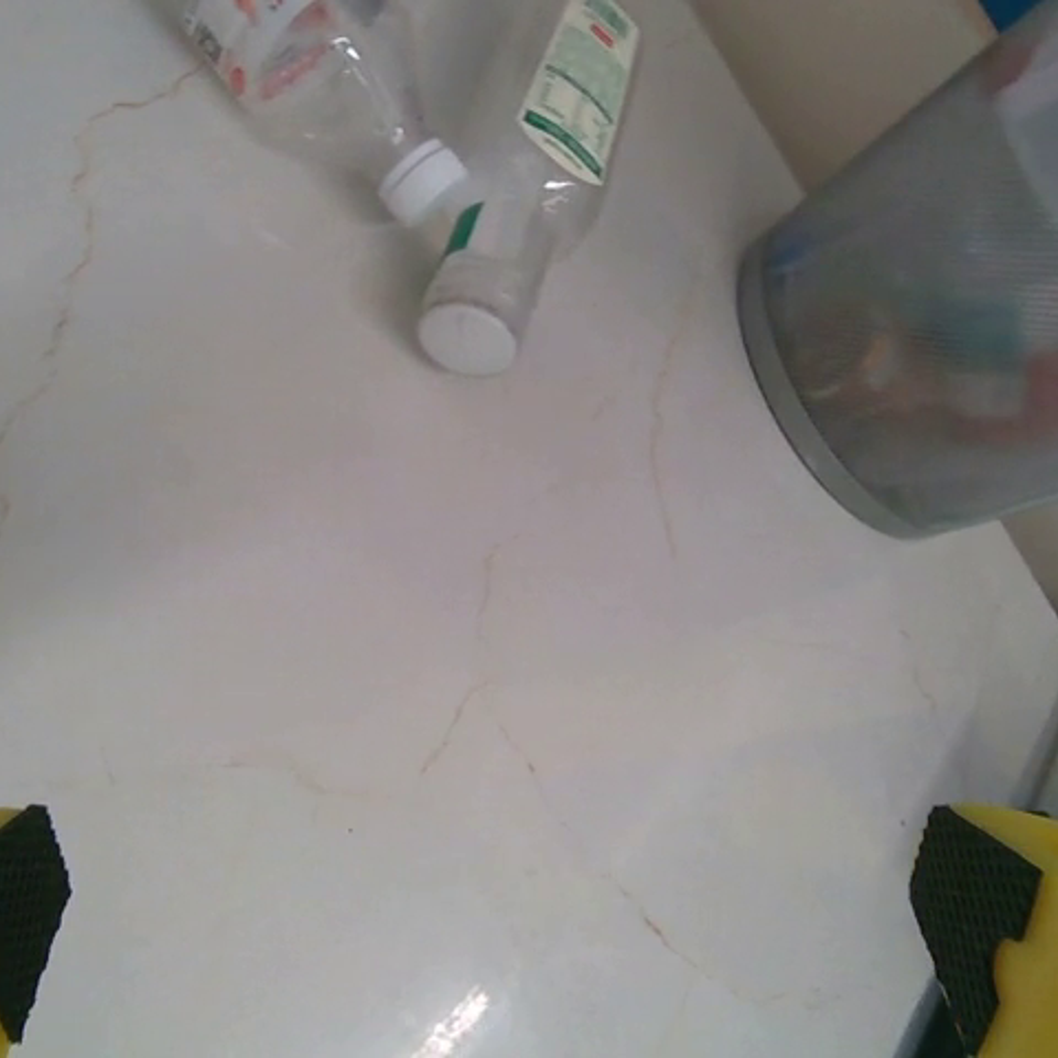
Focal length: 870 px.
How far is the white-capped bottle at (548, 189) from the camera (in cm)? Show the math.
Physical size ≈ 5.4 cm
Endpoints: (471, 170), (599, 202)
Size in pixels = √((599 - 471)² + (202 - 170)²) = 132 px
Distance = focal length · physical size / size in pixels = 870 · 5.4 / 132 = 35.6 cm
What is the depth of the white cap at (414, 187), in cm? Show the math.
Physical size ≈ 3.2 cm
Endpoints: (390, 212), (451, 151)
Size in pixels = √((451 - 390)² + (212 - 151)²) = 86 px
Distance = focal length · physical size / size in pixels = 870 · 3.2 / 86 = 32.4 cm
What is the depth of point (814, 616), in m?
0.429
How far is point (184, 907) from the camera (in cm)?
22.9
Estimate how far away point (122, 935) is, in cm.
21.9
